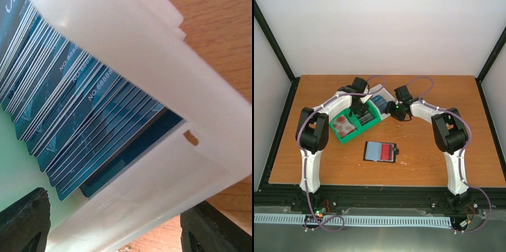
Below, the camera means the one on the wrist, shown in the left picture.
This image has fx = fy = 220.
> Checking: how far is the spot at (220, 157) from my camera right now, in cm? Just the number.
6.7
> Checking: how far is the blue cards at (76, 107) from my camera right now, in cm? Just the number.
10.8
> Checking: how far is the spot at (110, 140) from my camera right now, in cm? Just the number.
10.1
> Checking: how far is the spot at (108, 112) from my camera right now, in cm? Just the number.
10.0
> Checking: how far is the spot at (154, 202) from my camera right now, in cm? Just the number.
8.3
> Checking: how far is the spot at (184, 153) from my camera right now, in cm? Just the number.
7.0
